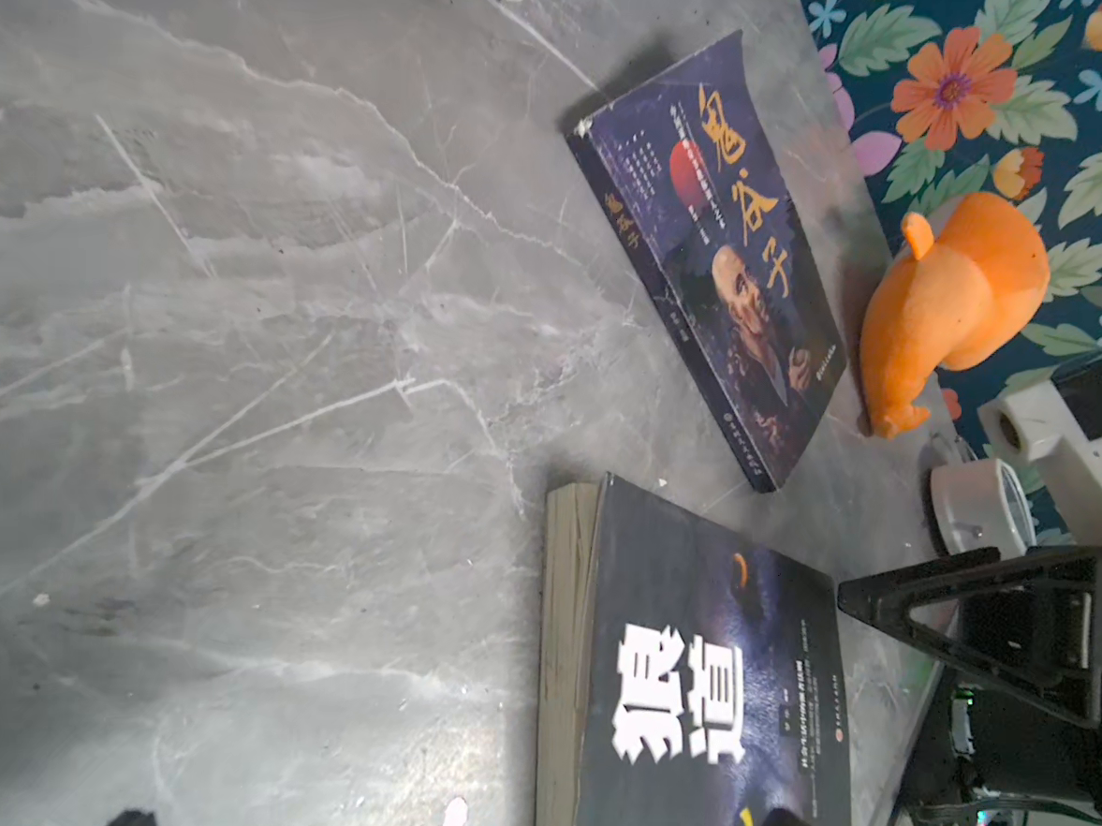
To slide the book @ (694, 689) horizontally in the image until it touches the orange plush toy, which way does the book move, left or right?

right

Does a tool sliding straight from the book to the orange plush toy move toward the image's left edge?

no

